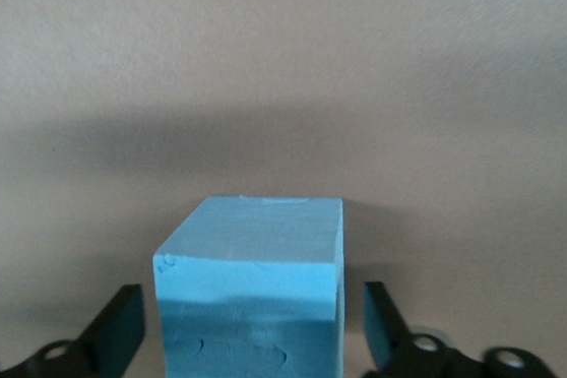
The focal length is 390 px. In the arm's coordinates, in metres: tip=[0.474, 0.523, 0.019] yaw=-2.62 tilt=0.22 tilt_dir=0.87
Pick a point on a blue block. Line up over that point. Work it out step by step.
Blue block: at (250, 270)
Where the gripper would land: (255, 296)
Offset right in the picture ≈ 0.009 m
Offset up in the picture ≈ 0.029 m
Picture right, in the arm's axes = (cos(yaw), sin(yaw)) = (cos(-2.62), sin(-2.62)) = (-0.867, -0.498)
Picture up, in the arm's axes = (-sin(yaw), cos(yaw)) = (0.498, -0.867)
Move = offset right · picture right + offset up · picture up = 0.009 · (-0.867, -0.498) + 0.029 · (0.498, -0.867) = (0.007, -0.030) m
Target = tip + move = (0.474, 0.523) + (0.007, -0.030) = (0.481, 0.493) m
Length of the move = √(0.007² + (-0.030)²) = 0.031 m
Lined up to begin with (within 0.02 m)? 0.031 ≥ 0.02, so no
